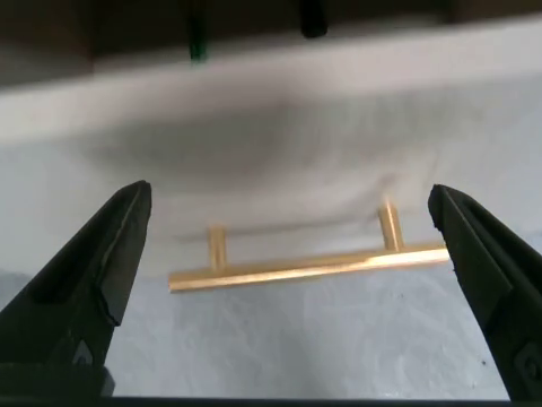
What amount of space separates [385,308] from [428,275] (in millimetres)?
93

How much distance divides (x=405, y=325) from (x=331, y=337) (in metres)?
0.124

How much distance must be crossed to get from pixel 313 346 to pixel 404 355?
5.75 inches

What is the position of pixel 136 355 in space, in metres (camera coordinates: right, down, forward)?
(-0.239, 0.269, 0.648)

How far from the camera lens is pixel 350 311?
62.7 centimetres

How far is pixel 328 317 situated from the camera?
62.9 cm

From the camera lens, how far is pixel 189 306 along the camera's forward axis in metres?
0.667

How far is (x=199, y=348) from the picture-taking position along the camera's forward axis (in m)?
0.638

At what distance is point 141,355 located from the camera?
25.46 inches

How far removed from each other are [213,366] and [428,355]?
1.152 feet

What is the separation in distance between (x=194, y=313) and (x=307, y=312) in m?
0.202

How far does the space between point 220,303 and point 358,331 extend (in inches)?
9.54

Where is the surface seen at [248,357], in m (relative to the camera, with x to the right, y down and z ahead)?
(-0.038, 0.260, 0.621)

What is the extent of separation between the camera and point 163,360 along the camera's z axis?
2.096 ft

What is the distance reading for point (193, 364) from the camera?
0.630m

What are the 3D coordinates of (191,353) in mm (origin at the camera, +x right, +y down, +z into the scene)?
(-139, 260, 637)

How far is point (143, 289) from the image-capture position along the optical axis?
2.264 ft

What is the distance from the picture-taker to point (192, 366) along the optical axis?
2.064 ft
